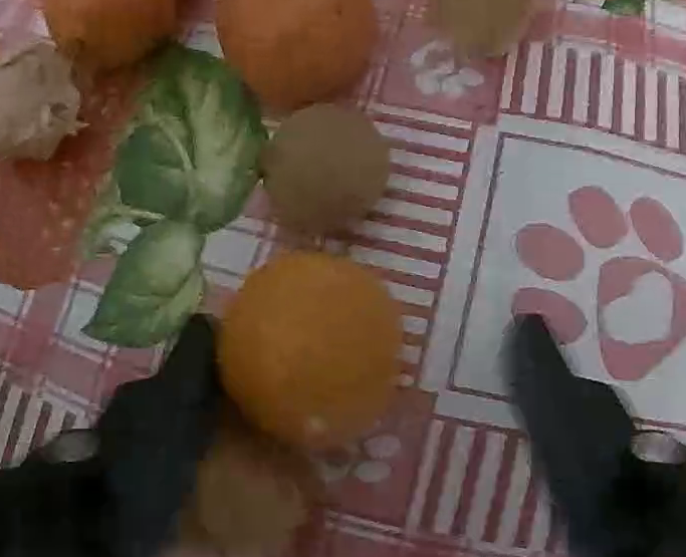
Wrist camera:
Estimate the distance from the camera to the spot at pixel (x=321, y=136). From the lens, the spot at pixel (x=321, y=136) is about 12.1 centimetres away.
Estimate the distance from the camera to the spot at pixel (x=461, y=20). From the lens, the spot at pixel (x=461, y=20) is about 13.7 centimetres away.
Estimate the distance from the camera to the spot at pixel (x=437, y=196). From the lens, the spot at pixel (x=437, y=196) is about 13.9 centimetres away.
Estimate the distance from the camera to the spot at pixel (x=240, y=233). From the lens, the spot at pixel (x=240, y=233) is about 14.0 centimetres away.
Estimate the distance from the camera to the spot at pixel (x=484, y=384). From the lens, the spot at pixel (x=484, y=384) is about 12.6 centimetres away.
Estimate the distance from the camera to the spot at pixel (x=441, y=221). From the lens, the spot at pixel (x=441, y=221) is about 13.7 centimetres away.
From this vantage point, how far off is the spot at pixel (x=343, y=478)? The spot at pixel (x=343, y=478) is at a depth of 12.3 centimetres.
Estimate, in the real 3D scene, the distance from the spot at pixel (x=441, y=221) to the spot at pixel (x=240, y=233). A string stretched from the spot at pixel (x=441, y=221) to the spot at pixel (x=240, y=233) would measure 4.6 centimetres.
